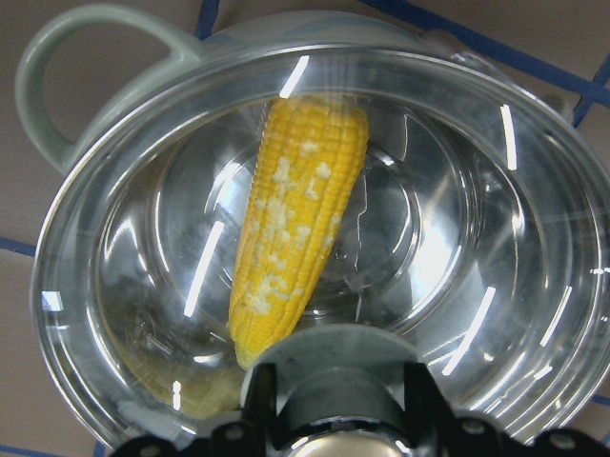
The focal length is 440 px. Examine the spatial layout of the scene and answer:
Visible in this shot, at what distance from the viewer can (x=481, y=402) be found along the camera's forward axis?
227mm

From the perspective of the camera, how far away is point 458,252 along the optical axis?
27.3 centimetres

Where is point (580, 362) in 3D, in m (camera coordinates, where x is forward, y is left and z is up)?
(0.198, -0.122, -0.062)

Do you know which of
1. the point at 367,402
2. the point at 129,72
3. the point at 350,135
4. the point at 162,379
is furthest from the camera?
the point at 129,72

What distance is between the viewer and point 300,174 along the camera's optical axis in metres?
0.202

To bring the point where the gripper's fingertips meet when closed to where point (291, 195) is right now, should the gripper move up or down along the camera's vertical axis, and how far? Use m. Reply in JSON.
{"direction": "up", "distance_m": 0.074}

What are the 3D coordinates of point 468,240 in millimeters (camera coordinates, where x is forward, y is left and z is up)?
(266, -95, -9)

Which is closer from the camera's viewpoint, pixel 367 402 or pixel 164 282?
pixel 367 402

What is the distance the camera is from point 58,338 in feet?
0.628

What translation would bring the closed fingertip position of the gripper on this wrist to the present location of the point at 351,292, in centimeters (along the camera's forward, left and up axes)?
(14.4, -1.7, 1.4)

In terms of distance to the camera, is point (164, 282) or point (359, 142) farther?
point (164, 282)

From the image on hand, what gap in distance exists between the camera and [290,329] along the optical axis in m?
0.254

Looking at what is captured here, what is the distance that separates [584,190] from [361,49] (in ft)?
0.351

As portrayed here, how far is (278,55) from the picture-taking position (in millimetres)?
144

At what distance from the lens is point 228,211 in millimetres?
275

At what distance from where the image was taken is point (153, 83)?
0.148 meters

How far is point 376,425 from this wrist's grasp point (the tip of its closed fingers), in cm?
3.3

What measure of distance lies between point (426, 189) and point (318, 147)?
0.099 meters

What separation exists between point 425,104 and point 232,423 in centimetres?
12.3

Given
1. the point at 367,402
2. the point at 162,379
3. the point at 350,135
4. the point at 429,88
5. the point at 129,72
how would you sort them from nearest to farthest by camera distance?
the point at 367,402 → the point at 429,88 → the point at 350,135 → the point at 162,379 → the point at 129,72

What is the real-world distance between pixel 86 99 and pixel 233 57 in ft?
0.561

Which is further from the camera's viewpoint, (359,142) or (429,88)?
(359,142)

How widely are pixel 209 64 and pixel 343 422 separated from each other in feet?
0.392

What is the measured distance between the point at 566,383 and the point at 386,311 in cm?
12.0

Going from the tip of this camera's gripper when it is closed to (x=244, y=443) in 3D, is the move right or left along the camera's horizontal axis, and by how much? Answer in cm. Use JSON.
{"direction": "left", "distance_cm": 2.7}

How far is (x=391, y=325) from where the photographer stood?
300 millimetres

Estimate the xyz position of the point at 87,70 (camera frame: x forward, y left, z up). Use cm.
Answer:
(26.3, 13.4, 9.3)
